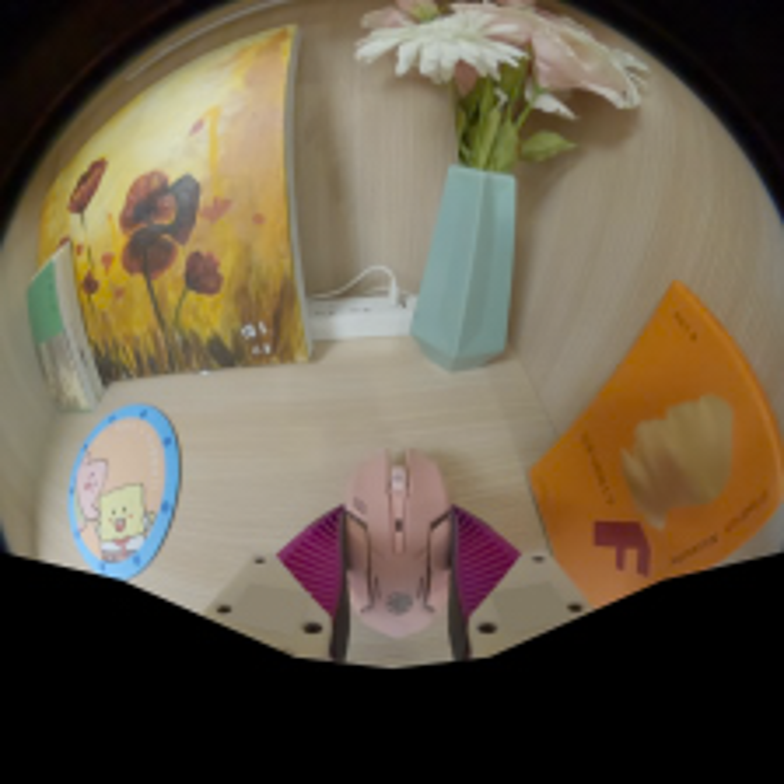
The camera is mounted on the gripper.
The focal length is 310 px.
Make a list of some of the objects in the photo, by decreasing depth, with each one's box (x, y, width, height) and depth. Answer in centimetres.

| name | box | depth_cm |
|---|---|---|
| white power strip | [308, 294, 108, 46] | 32.9 |
| teal vase | [410, 164, 108, 207] | 24.8 |

